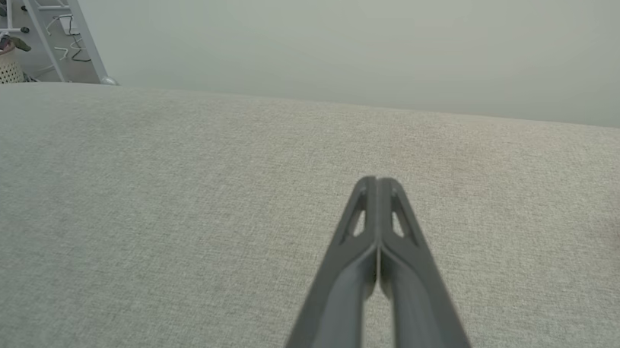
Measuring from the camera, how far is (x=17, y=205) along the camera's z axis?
1.122 ft

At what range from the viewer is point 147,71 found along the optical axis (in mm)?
833

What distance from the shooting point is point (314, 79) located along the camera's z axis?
2.305 ft

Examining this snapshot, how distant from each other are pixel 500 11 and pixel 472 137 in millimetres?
270

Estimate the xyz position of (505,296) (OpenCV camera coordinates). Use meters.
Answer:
(0.125, 0.079, 0.228)

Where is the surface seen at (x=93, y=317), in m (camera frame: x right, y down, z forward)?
(-0.133, 0.089, 0.253)

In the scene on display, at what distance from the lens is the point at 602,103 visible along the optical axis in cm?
54.5

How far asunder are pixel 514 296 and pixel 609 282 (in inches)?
2.77

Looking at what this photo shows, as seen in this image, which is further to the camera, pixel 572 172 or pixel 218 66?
pixel 218 66

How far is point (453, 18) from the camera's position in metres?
0.548

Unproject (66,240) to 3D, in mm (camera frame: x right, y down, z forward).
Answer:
(-180, 49, 305)

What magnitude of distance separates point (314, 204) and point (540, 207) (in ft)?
0.613

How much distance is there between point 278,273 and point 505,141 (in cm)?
27.3

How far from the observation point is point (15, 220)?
327 mm

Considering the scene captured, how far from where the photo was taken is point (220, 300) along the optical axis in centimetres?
25.1

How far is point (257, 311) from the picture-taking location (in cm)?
24.2

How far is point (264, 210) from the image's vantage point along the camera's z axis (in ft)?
1.013

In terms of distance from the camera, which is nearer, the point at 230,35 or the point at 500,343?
the point at 500,343

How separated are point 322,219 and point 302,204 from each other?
2.5 centimetres

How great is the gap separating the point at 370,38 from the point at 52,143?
0.459 m

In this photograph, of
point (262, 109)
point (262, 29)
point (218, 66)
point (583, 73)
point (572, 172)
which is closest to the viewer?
point (572, 172)

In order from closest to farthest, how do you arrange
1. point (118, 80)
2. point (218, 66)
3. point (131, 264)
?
point (131, 264) < point (218, 66) < point (118, 80)

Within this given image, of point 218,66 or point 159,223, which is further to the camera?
point 218,66
